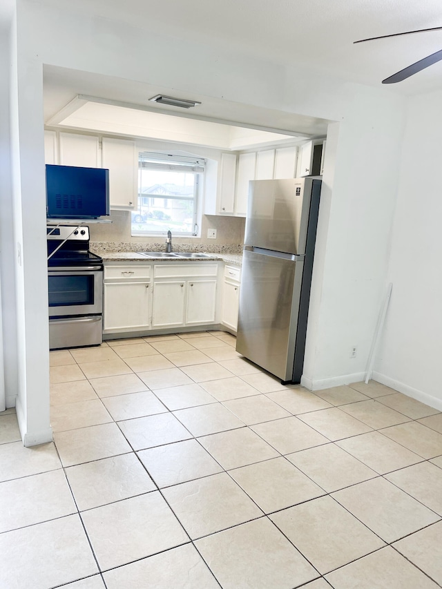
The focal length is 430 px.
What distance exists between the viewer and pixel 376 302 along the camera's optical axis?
12.1ft

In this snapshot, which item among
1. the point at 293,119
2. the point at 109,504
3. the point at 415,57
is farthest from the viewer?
the point at 293,119

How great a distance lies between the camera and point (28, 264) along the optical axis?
2.26m

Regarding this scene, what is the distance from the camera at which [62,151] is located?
4.12 metres

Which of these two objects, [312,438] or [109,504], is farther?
[312,438]

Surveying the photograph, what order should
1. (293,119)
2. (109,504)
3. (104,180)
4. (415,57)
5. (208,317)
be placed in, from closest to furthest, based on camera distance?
1. (109,504)
2. (415,57)
3. (293,119)
4. (104,180)
5. (208,317)

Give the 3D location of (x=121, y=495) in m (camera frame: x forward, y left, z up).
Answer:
(2.10, 0.49, -0.99)

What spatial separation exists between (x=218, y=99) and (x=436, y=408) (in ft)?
9.03

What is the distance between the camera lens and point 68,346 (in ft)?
13.4

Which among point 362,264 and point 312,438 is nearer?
point 312,438

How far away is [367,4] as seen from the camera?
1.91 meters

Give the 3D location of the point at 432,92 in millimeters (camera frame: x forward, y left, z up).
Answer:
(3160, -1560, 1487)

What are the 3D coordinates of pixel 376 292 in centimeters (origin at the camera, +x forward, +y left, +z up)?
(367, -133, 2)

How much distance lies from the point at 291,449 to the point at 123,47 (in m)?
2.48

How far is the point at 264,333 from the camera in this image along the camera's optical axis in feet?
12.2

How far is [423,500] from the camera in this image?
2215 millimetres

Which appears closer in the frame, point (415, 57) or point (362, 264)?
point (415, 57)

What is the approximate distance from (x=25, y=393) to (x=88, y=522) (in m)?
0.84

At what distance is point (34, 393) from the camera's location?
241 centimetres

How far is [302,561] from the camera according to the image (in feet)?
5.83

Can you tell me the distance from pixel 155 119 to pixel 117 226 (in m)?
1.21

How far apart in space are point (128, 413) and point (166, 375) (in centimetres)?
72

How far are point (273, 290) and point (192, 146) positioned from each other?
7.04ft
